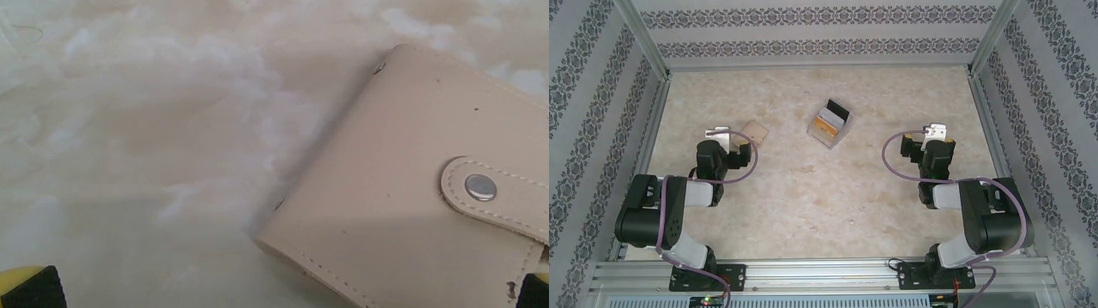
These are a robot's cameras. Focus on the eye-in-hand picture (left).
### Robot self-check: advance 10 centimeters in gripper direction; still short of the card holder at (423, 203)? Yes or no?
No.

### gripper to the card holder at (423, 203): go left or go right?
right

